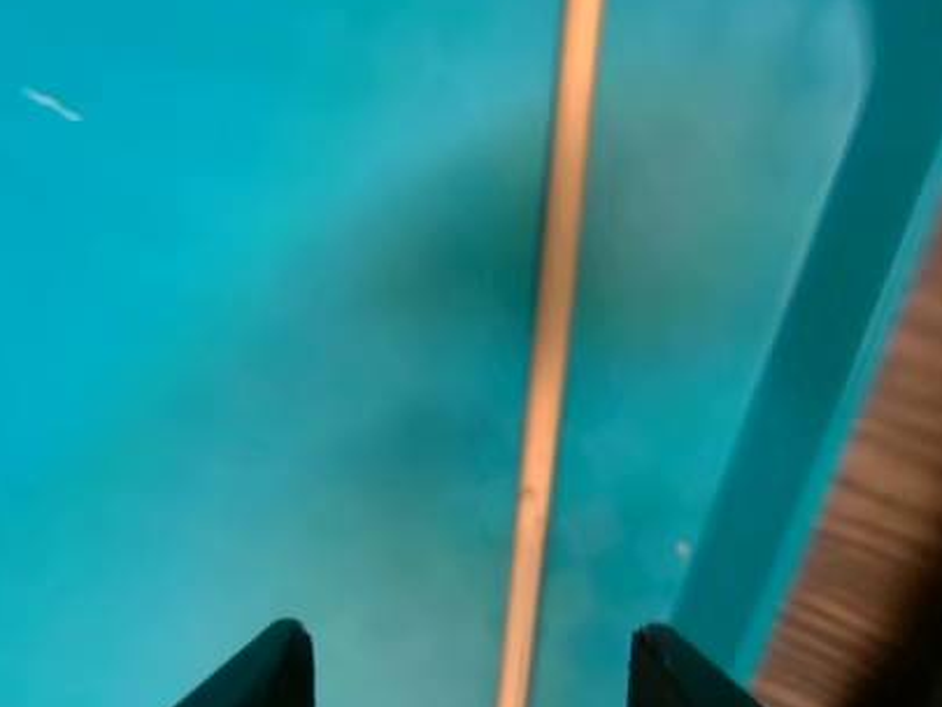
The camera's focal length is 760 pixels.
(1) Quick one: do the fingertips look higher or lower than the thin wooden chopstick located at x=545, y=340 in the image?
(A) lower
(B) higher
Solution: (A)
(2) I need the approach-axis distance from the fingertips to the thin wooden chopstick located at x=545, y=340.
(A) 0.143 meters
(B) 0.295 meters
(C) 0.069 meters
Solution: (C)
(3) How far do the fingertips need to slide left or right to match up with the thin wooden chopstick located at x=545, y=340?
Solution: Right 0.015 meters.
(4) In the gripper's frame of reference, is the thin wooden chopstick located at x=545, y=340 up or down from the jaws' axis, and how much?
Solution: Up 0.017 meters.
